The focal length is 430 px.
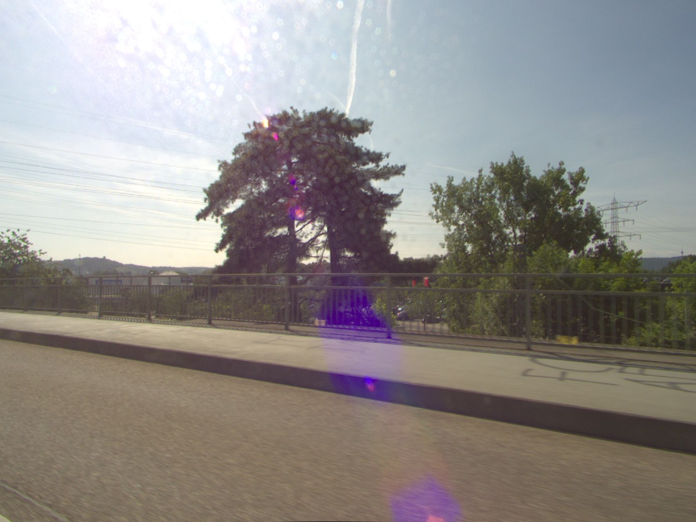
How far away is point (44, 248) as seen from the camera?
37504mm

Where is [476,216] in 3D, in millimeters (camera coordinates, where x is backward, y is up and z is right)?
(-42196, 4156, 12464)

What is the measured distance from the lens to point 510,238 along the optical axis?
41016 millimetres

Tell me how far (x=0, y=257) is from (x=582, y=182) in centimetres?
4784

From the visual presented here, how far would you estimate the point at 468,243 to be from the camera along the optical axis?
4831 centimetres

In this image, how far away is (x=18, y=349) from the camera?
8.31 m

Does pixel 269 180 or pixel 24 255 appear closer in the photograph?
pixel 269 180

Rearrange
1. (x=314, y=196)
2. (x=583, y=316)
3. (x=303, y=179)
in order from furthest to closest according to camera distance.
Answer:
(x=583, y=316) → (x=303, y=179) → (x=314, y=196)

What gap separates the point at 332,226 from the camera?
17.1 m

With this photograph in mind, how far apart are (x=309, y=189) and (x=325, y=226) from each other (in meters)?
1.72

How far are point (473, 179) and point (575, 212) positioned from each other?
367 inches

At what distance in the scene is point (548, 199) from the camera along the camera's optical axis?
1448 inches

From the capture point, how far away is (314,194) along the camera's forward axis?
18.6m

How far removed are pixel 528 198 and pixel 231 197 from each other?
97.0 ft

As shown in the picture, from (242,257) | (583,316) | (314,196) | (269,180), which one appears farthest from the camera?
(583,316)

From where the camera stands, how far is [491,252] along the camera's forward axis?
43632mm

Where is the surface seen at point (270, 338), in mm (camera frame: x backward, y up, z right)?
(-8127, -1436, -1498)

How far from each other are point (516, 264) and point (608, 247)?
22528 millimetres

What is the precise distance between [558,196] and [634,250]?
49.1 feet

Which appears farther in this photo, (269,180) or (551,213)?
(551,213)

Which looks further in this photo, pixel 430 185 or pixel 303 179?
pixel 430 185

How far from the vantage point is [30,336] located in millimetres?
9350

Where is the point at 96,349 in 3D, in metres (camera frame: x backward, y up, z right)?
(-8.01, -1.64, -4.87)
